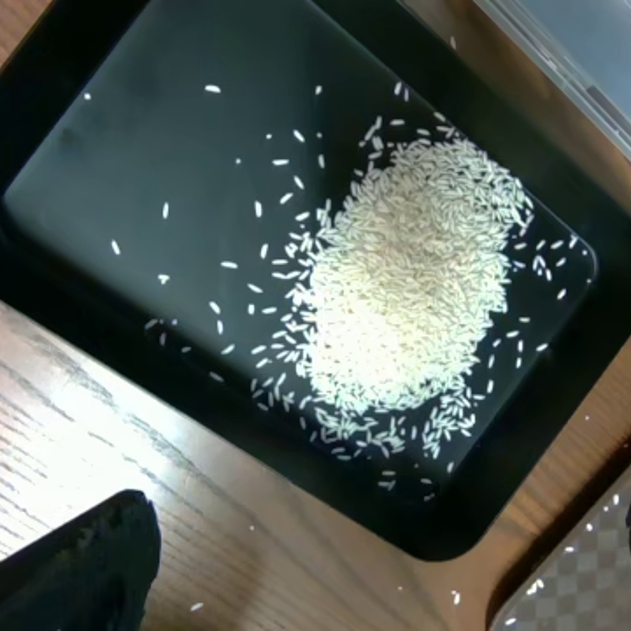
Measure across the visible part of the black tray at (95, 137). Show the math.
Physical size ≈ 27.5 cm
Edge pixels: (25, 42), (587, 394)
Size in pixels = √((587 - 25)² + (394 - 42)²) = 663 px
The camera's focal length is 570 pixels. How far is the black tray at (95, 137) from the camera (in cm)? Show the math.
Distance from the camera = focal length × physical size / size in pixels = 570 × 27.5 / 663 = 23.6 cm
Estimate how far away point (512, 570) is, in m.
0.324
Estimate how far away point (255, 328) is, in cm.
27.1
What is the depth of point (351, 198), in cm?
27.2
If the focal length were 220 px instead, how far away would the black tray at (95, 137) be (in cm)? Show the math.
Distance from the camera = focal length × physical size / size in pixels = 220 × 27.5 / 663 = 9.1 cm
